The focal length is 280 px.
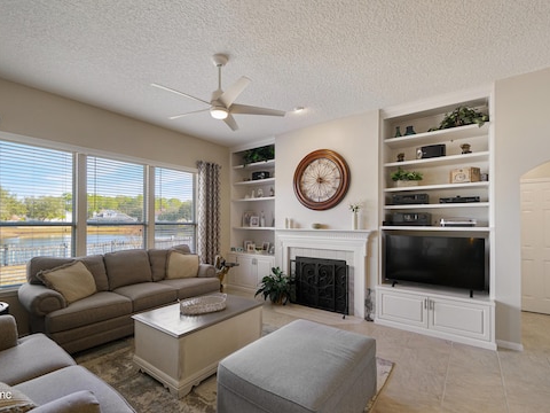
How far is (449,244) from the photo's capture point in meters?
3.35

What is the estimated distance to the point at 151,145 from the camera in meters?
4.46

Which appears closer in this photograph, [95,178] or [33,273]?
[33,273]

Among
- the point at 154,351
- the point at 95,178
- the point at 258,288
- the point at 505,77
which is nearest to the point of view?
the point at 154,351

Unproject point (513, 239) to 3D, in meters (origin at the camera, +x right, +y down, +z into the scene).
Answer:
(2.53, 0.35, 3.01)

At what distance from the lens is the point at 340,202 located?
4.20 metres

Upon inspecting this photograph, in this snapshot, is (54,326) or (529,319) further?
(529,319)

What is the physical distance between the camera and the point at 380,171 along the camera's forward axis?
3898mm

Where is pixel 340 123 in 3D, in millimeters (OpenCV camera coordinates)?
(986, -1245, 4216)

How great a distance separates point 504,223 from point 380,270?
1.47 meters

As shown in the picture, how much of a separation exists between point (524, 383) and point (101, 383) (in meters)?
3.16

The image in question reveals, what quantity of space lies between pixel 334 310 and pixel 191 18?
3848mm

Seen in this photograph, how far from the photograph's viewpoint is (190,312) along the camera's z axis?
8.15 ft

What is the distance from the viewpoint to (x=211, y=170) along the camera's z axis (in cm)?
525

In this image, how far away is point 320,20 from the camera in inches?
83.5

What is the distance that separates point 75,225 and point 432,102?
4.85 metres

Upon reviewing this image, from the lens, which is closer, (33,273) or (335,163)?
(33,273)

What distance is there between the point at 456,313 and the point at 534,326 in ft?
4.54

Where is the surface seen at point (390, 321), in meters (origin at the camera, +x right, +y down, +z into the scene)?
(1.48, 1.48, 3.61)

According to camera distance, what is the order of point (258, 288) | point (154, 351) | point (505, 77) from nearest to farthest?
1. point (154, 351)
2. point (505, 77)
3. point (258, 288)

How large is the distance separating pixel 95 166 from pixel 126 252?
127 cm

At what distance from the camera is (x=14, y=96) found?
10.2 ft

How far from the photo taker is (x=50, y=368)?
5.49ft
